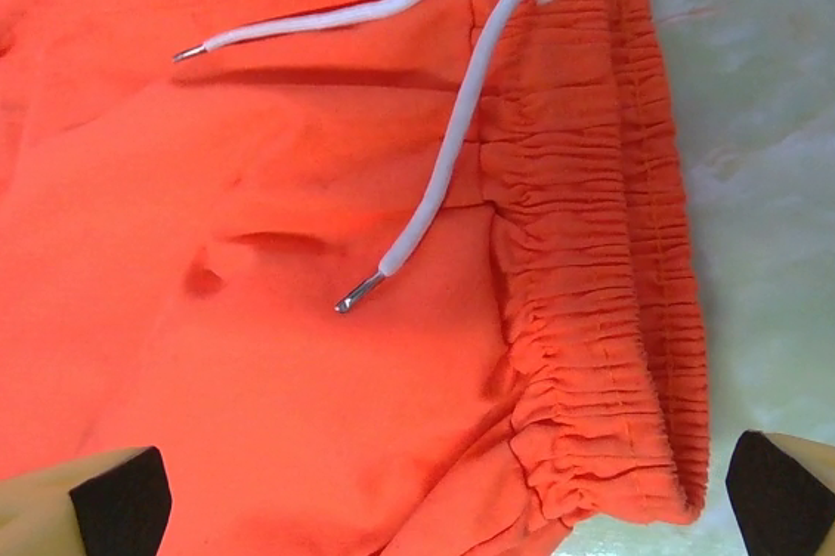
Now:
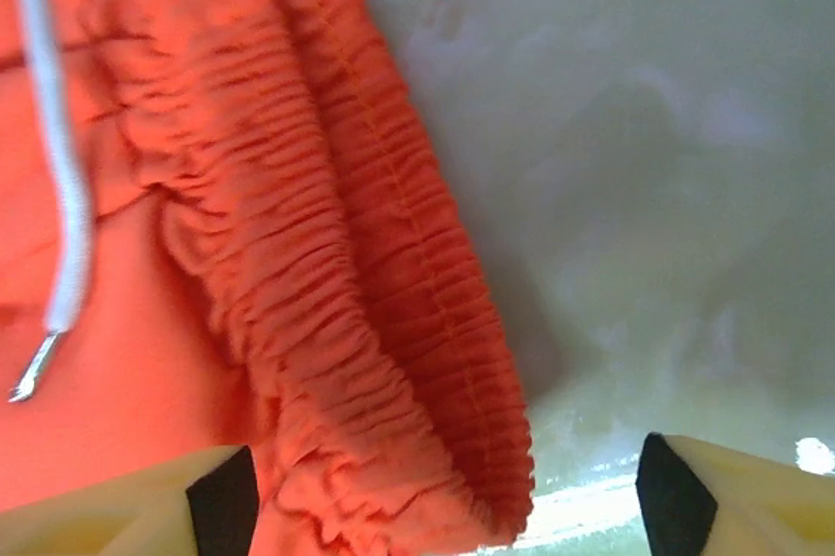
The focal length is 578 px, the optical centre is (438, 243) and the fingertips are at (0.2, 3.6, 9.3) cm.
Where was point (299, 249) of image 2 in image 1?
[599, 282]
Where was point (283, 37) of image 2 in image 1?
[617, 138]
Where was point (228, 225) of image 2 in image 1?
[544, 248]
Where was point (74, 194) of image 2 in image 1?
[437, 186]
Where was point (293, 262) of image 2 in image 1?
[593, 290]
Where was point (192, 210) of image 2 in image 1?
[518, 228]
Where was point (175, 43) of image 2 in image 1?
[537, 114]
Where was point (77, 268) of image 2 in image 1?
[420, 236]
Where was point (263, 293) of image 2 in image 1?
[560, 302]
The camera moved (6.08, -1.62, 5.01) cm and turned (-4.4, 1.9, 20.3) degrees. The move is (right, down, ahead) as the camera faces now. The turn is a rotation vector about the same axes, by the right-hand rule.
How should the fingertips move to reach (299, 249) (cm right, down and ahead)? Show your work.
Same point in image 1: (599, 282)
Lens distortion: small
Corrected for the turn = (599, 282) rotated by (4.4, -1.9, -20.3) degrees = (575, 184)
Disparity in x = 575 - 299 = 276 px
Pixels from centre = 575 - 438 = 137 px
Depth = (focal length * move right - pixels from centre * move ahead) / disparity = (578 * 6.08 - 137 * 5.01) / 276 = (3514.24 - 686.37) / 276 = 2827.87 / 276 = 10.2 cm
Right of the camera = (x - centre x) * depth / focal length = (299 - 438) * 10.2 / 578 = -2.5 cm
Down from the camera = (y - centre y) * depth / focal length = (249 - 243) * 10.2 / 578 = 0.1 cm
From the fingertips = (right, down, depth) - fingertips = (-2.5, 0.1, 10.2) - (0.2, 3.6, 9.3) = (-2.7, -3.5, 0.9) cm
Would closing now pinch that exact spot? no
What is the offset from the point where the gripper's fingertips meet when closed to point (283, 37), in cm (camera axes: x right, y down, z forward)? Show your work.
Same point in image 1: (617, 138)
Lens distortion: small
Corrected for the turn = (617, 138) rotated by (4.4, -1.9, -20.3) degrees = (544, 40)
Disparity in x = 544 - 283 = 261 px
Pixels from centre = 544 - 438 = 106 px
Depth = (focal length * move right - pixels from centre * move ahead) / disparity = (578 * 6.08 - 106 * 5.01) / 261 = (3514.24 - 531.06) / 261 = 2983.18 / 261 = 11.4 cm
Right of the camera = (x - centre x) * depth / focal length = (283 - 438) * 11.4 / 578 = -3.1 cm
Down from the camera = (y - centre y) * depth / focal length = (37 - 243) * 11.4 / 578 = -4.1 cm
From the fingertips = (right, down, depth) - fingertips = (-3.1, -4.1, 11.4) - (0.2, 3.6, 9.3) = (-3.3, -7.7, 2.1) cm
Would closing now pinch that exact spot? no
